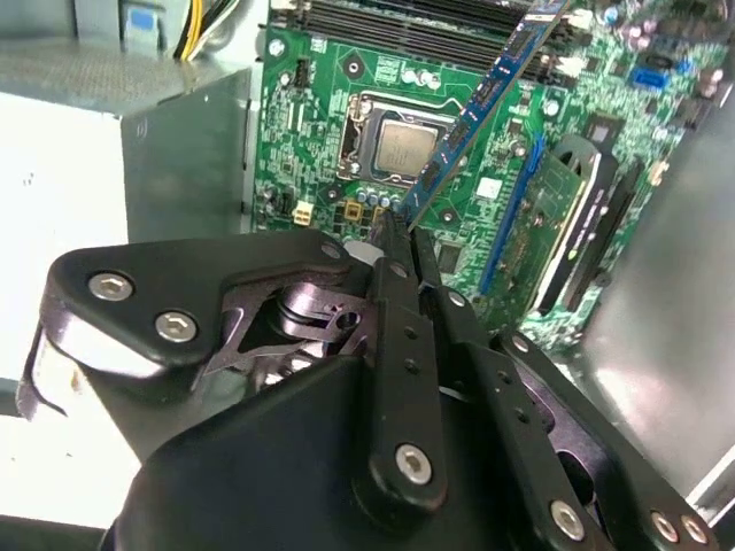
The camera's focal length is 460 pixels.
> how far between the spot at pixel (580, 324) and the square metal processor socket at (402, 142)
Give it in inches. Roughly is fine.
Around 7 inches.
> Give the depth of the spot at pixel (601, 432) relative to the camera. Give it in inches. Roughly is fine.
Around 4 inches.
> Which object has the greater depth, the spot at pixel (250, 328) or the square metal processor socket at (402, 142)?
The square metal processor socket at (402, 142).
> Quick one: depth of the spot at pixel (683, 18) in inches? Roughly is fine.
Around 9 inches.
> Estimate how far from the lens the spot at pixel (115, 443) is. Give it in inches. Roughly is fine.
Around 3 inches.
